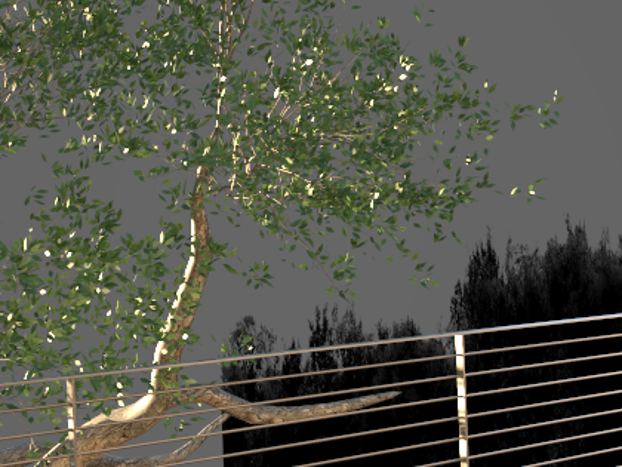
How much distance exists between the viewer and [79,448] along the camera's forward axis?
36.8ft

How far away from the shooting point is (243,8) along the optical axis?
8.47 m

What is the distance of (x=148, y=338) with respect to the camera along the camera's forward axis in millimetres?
7686

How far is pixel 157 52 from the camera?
800 centimetres

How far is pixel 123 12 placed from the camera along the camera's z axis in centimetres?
844
